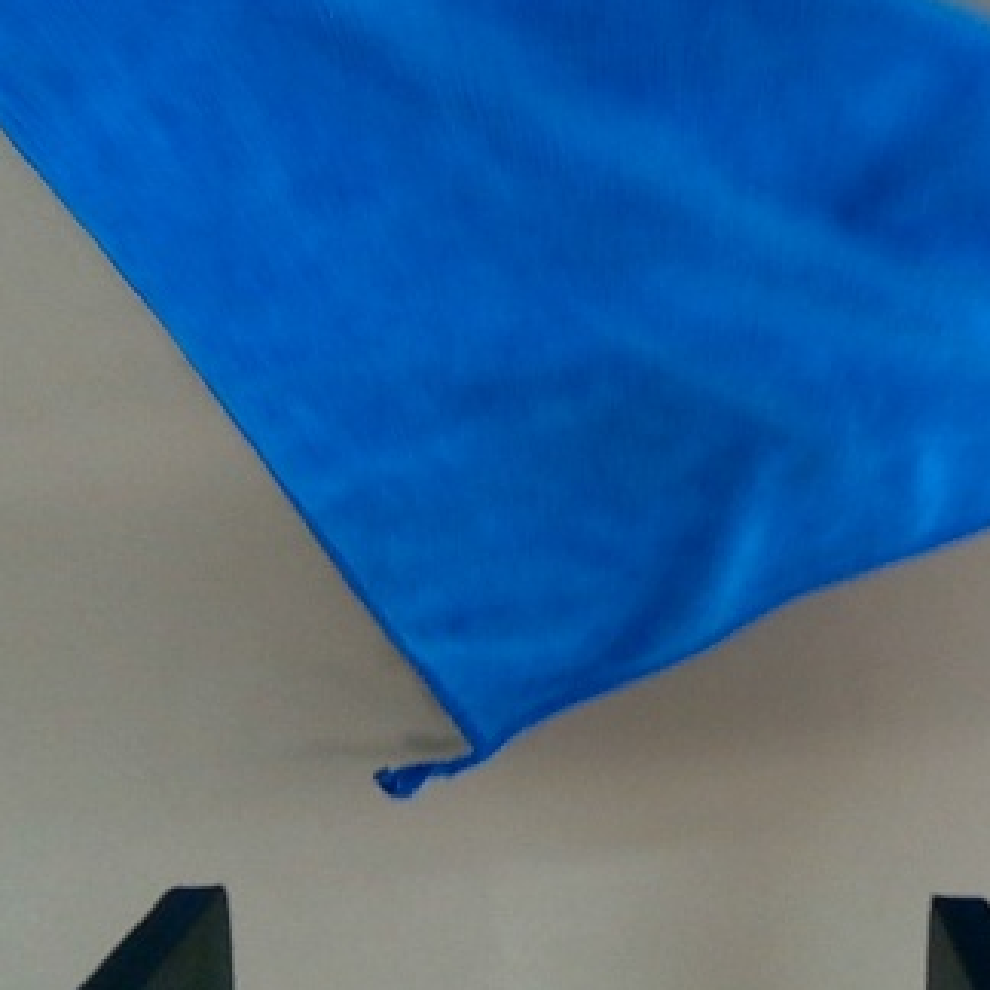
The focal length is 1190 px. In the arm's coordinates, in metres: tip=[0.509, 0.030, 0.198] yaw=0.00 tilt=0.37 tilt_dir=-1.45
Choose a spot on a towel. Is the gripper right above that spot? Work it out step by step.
Towel: at (649, 270)
Going straight down, the gripper lands at: (587, 370)
Error right in the image ≈ 0.018 m
Error up in the image ≈ 0.029 m
Image right, in the arm's axes = (cos(yaw), sin(yaw)) = (cos(0.00), sin(0.00)) = (1.000, 0.000)
Image up, in the arm's axes = (-sin(yaw), cos(yaw)) = (0.000, 1.000)
Move = error right × image right + error up × image up = 0.018 × (1.000, 0.000) + 0.029 × (0.000, 1.000) = (0.018, 0.029) m
Target = tip + move = (0.509, 0.030) + (0.018, 0.029) = (0.527, 0.059) m
Length of the move = √(0.018² + 0.029²) = 0.034 m
Lined up (within 0.02 m)? 0.034 ≥ 0.02, so no
